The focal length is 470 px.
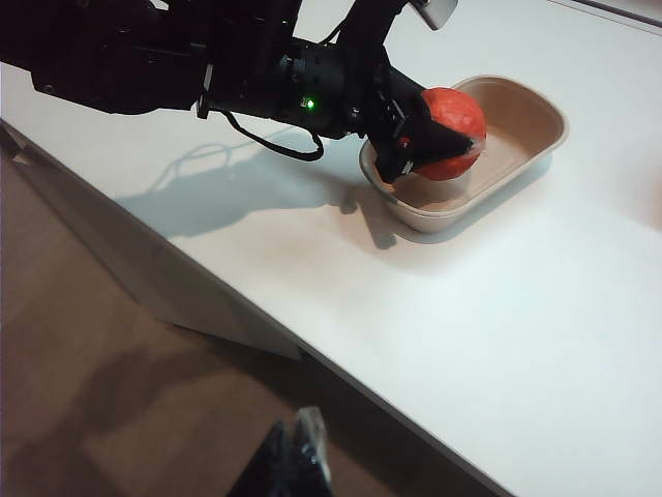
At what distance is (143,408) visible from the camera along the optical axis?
3.613 feet

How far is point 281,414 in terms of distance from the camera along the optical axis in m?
1.072

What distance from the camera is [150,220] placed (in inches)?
17.52

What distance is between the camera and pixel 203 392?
111.0 centimetres

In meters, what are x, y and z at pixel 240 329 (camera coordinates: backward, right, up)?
(-1.010, -0.207, -0.178)

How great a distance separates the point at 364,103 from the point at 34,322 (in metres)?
1.262

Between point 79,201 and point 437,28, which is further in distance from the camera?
point 79,201

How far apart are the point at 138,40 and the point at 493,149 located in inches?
13.29

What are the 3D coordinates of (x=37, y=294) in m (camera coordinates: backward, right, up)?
(-1.295, -0.820, -0.130)

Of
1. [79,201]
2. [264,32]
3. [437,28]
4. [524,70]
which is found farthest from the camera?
[79,201]

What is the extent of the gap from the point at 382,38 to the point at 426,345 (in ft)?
0.731

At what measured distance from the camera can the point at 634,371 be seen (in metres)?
0.343

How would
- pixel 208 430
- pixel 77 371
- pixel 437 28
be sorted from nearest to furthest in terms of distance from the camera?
pixel 437 28
pixel 208 430
pixel 77 371

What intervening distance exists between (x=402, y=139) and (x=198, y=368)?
3.209ft

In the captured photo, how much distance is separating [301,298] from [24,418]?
106.9 cm

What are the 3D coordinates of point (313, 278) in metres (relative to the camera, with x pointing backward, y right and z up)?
(-0.400, -0.020, -0.026)

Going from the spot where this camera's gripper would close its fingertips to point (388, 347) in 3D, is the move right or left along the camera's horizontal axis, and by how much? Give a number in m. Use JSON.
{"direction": "right", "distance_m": 0.049}

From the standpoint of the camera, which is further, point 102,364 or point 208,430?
point 102,364

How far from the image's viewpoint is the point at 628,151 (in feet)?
1.507

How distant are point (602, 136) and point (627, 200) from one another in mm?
82

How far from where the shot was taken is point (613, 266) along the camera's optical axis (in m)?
0.391

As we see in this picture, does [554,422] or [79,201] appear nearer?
[554,422]

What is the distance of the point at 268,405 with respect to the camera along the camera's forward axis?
1.086 metres

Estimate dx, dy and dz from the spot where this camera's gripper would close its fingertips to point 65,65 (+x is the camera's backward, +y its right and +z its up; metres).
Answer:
(-0.155, -0.135, 0.133)

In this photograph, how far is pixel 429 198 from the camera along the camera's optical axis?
43.7cm

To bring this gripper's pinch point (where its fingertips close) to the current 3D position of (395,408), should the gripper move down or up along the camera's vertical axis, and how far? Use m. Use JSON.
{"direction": "down", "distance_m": 0.079}

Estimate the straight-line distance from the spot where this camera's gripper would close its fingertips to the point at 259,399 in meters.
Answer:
1.062
